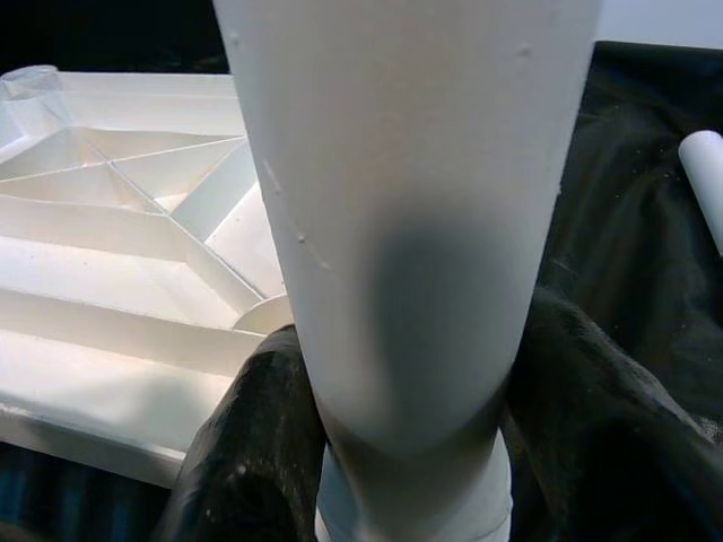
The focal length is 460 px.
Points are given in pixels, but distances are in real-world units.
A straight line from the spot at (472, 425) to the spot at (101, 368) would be 6.5 inches long.
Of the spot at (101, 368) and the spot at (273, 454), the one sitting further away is the spot at (101, 368).
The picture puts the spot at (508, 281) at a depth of 2.3 inches.
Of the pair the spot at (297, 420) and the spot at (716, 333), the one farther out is the spot at (716, 333).
